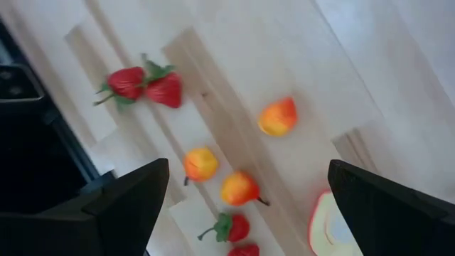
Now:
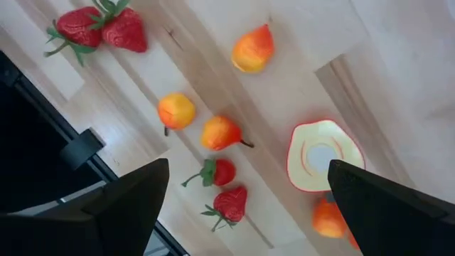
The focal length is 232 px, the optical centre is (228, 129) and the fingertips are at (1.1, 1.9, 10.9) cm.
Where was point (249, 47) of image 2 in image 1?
[274, 114]
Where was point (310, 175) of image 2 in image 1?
[331, 244]
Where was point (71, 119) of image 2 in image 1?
[96, 159]
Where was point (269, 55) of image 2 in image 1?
[292, 123]
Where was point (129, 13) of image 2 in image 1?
[173, 77]
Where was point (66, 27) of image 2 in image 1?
[116, 82]
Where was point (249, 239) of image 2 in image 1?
out of view
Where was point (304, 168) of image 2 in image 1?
[327, 238]
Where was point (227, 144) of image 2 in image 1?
[245, 201]
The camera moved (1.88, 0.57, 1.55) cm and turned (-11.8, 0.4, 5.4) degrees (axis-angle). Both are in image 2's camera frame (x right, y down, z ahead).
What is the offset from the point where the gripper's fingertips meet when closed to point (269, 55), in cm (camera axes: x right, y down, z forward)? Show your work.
In image 1: (292, 123)
Lens distortion: small
Corrected for the turn = (292, 123) rotated by (11.8, -0.4, -5.4) degrees = (289, 68)
Shift in x = 289 - 269 = 20 px
Pixels from centre = 289 - 228 = 61 px
Depth = (focal length * move right - pixels from centre * move ahead) / shift = (232 * 1.88 - 61 * 1.55) / 20 = (436.16 - 94.55) / 20 = 341.61 / 20 = 17.1 cm
Right of the camera = (x - centre x) * depth / focal length = (269 - 228) * 17.1 / 232 = 3.0 cm
Down from the camera = (y - centre y) * depth / focal length = (55 - 129) * 17.1 / 232 = -5.5 cm
From the fingertips = (right, down, depth) - fingertips = (3.0, -5.5, 17.1) - (1.1, 1.9, 10.9) = (1.9, -7.4, 6.2) cm
Is that point where the fingertips would close? no
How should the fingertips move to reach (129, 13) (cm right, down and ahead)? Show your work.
In image 1: (173, 77)
Lens distortion: small
Corrected for the turn = (173, 77) rotated by (11.8, -0.4, -5.4) degrees = (160, 30)
Shift in x = 160 - 129 = 31 px
Pixels from centre = 160 - 228 = -68 px
Depth = (focal length * move right - pixels from centre * move ahead) / shift = (232 * 1.88 - (-68) * 1.55) / 31 = (436.16 - (-105.4)) / 31 = 541.56 / 31 = 17.5 cm
Right of the camera = (x - centre x) * depth / focal length = (129 - 228) * 17.5 / 232 = -7.5 cm
Down from the camera = (y - centre y) * depth / focal length = (13 - 129) * 17.5 / 232 = -8.8 cm
From the fingertips = (right, down, depth) - fingertips = (-7.5, -8.8, 17.5) - (1.1, 1.9, 10.9) = (-8.6, -10.7, 6.6) cm
Is that point where the fingertips would close? no
